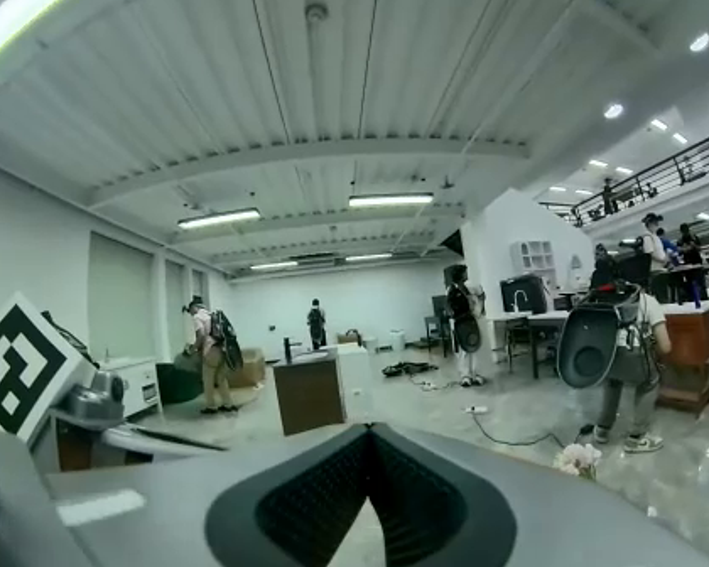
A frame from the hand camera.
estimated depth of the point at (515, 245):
14.2 feet
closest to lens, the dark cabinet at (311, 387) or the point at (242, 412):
the dark cabinet at (311, 387)
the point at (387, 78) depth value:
5.6 feet
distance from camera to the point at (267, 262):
16.1 feet
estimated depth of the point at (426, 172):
10.5 feet
